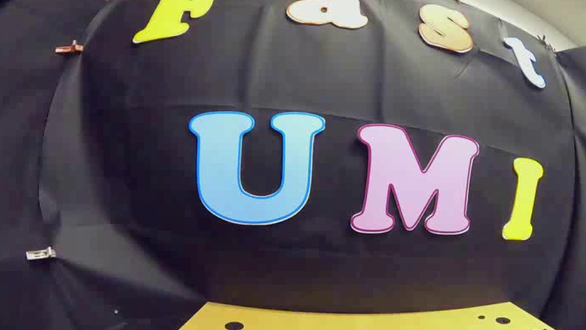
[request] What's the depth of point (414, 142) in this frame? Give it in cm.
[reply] 60.6
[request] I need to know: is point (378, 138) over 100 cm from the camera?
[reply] No
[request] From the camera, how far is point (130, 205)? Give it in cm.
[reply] 63.1
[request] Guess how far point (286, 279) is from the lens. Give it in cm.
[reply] 64.2
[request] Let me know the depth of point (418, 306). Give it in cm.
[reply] 62.7
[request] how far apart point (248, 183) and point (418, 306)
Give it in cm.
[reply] 63.0
